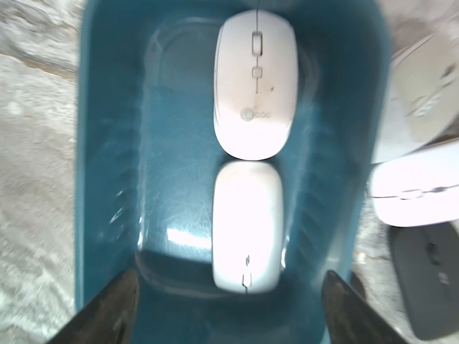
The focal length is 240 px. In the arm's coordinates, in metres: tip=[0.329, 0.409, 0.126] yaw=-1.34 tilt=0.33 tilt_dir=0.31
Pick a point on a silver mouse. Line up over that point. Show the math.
Silver mouse: pixel (246, 224)
Spot straight below the gripper: (234, 202)
Gap right in the picture ≈ 0.009 m
Gap up in the picture ≈ -0.017 m
Picture right, in the arm's axes = (cos(yaw), sin(yaw)) = (cos(-1.34), sin(-1.34)) = (0.229, -0.973)
Picture up, in the arm's axes = (-sin(yaw), cos(yaw)) = (0.973, 0.229)
Move = gap right * picture right + gap up * picture up = 0.009 * (0.229, -0.973) + (-0.017) * (0.973, 0.229) = (-0.014, -0.013) m
Target = tip + move = (0.329, 0.409) + (-0.014, -0.013) = (0.315, 0.396) m
Distance to move = sqrt((-0.014)^2 + (-0.013)^2) = 0.019 m
Lined up before the move (within 0.02 m)? 0.019 < 0.02, so yes
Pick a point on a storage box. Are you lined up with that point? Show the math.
Storage box: pixel (100, 121)
Spot straight below the gripper: (234, 202)
Gap right in the picture ≈ -0.083 m
Gap up in the picture ≈ 0.058 m
Picture right, in the arm's axes = (cos(yaw), sin(yaw)) = (cos(-1.34), sin(-1.34)) = (0.229, -0.973)
Picture up, in the arm's axes = (-sin(yaw), cos(yaw)) = (0.973, 0.229)
Move = gap right * picture right + gap up * picture up = -0.083 * (0.229, -0.973) + 0.058 * (0.973, 0.229) = (0.037, 0.094) m
Target = tip + move = (0.329, 0.409) + (0.037, 0.094) = (0.366, 0.503) m
Distance to move = sqrt(0.037^2 + 0.094^2) = 0.101 m
Lined up (within 0.02 m)? 0.101 >= 0.02, so no
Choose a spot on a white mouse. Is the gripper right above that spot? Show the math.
White mouse: pixel (256, 85)
Spot straight below the gripper: (234, 202)
Gap right in the picture ≈ 0.014 m
Gap up in the picture ≈ 0.081 m
Picture right, in the arm's axes = (cos(yaw), sin(yaw)) = (cos(-1.34), sin(-1.34)) = (0.229, -0.973)
Picture up, in the arm's axes = (-sin(yaw), cos(yaw)) = (0.973, 0.229)
Move = gap right * picture right + gap up * picture up = 0.014 * (0.229, -0.973) + 0.081 * (0.973, 0.229) = (0.082, 0.005) m
Target = tip + move = (0.329, 0.409) + (0.082, 0.005) = (0.411, 0.414) m
Distance to move = sqrt(0.082^2 + 0.005^2) = 0.082 m
Lined up (within 0.02 m)? 0.082 >= 0.02, so no
